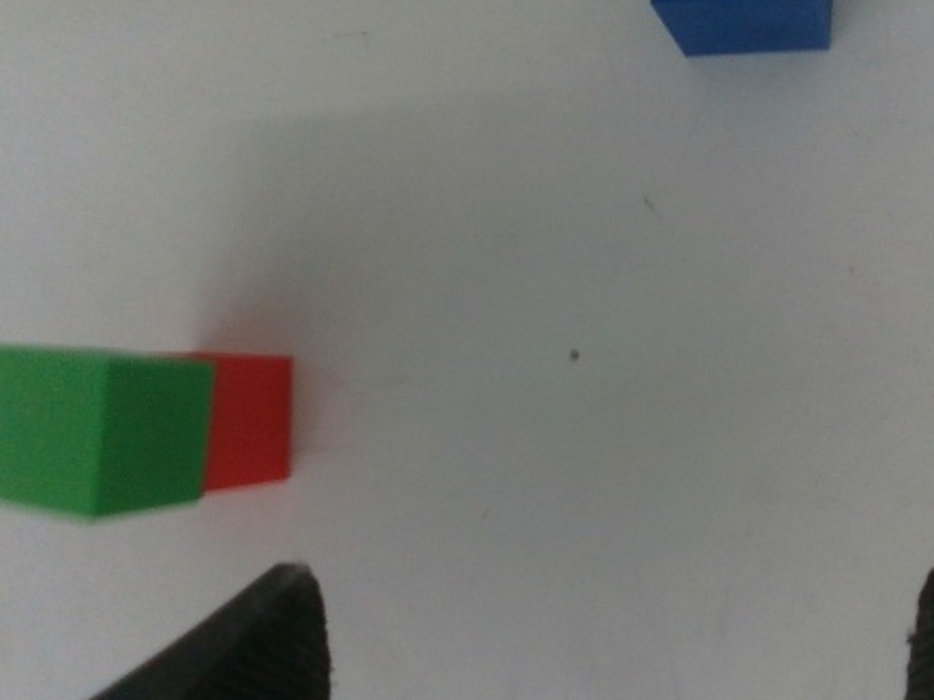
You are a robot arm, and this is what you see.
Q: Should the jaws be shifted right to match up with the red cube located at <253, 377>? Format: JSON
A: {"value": false}
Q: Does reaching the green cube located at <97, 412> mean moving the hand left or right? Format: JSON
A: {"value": "left"}
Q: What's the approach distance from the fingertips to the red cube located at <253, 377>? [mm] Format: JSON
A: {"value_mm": 231}
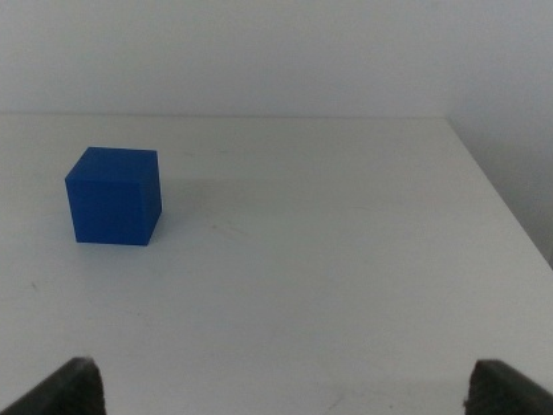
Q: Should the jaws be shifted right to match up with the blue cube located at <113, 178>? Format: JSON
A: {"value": false}
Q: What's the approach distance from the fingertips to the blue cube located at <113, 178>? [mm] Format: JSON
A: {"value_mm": 290}
